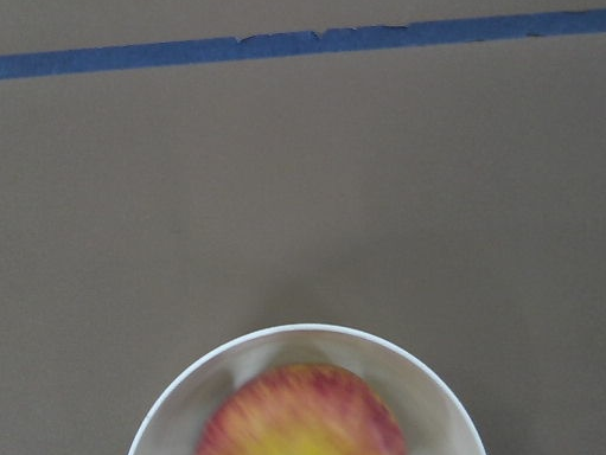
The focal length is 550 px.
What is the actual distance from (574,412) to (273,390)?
0.418 ft

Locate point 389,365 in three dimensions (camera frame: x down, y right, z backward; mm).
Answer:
(51, 32, -202)

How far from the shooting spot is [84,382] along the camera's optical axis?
0.729ft

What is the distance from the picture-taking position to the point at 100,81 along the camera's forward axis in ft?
0.74

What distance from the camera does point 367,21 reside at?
230 mm

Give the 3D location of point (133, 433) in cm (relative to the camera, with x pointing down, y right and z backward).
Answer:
(8.5, -7.0, -22.2)

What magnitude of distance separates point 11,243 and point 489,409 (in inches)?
8.20

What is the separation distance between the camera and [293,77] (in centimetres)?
22.9

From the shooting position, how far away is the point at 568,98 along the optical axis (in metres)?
0.23

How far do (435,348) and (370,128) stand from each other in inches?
3.73

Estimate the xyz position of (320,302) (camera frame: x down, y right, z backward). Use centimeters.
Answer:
(3.1, 0.7, -22.7)

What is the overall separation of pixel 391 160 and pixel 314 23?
0.07 metres

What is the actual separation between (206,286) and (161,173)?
50mm

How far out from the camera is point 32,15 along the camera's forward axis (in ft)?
0.74

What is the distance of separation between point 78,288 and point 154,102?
0.08 meters

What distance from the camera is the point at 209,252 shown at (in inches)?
8.88

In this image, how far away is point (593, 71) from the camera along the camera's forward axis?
9.17 inches

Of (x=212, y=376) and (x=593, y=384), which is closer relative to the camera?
(x=212, y=376)

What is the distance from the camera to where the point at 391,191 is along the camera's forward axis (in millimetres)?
229

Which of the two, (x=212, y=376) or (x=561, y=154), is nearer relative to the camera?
(x=212, y=376)
